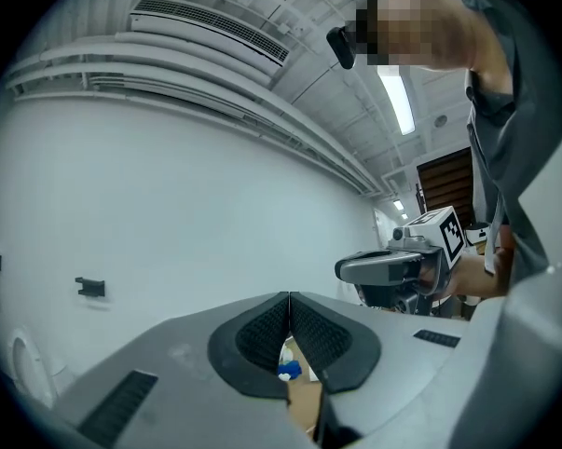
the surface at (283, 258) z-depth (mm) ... 1277
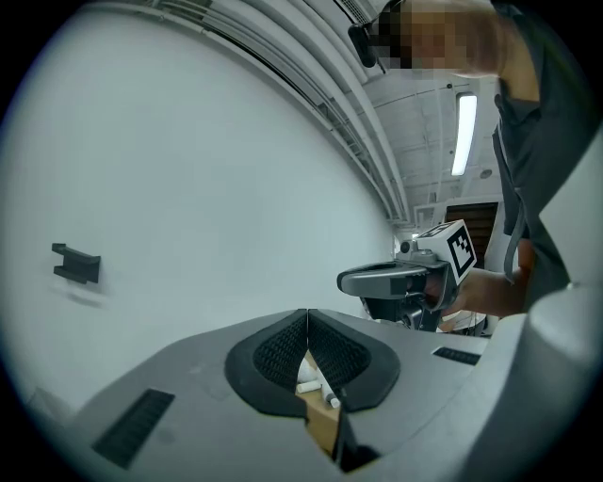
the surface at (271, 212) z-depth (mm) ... 777
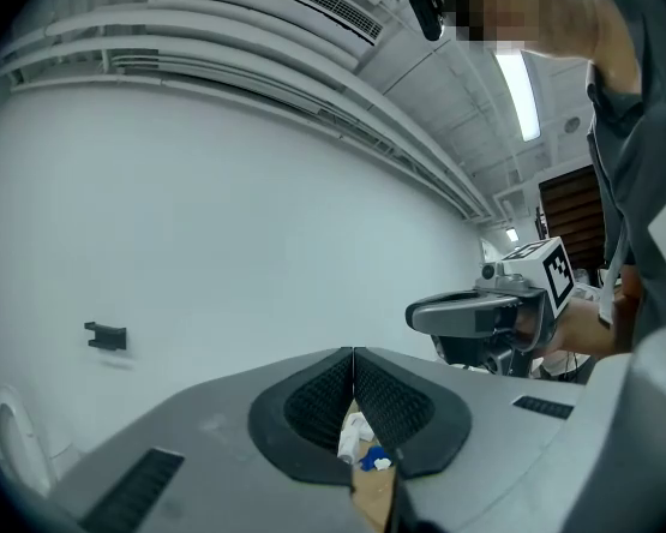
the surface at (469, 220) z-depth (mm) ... 2397
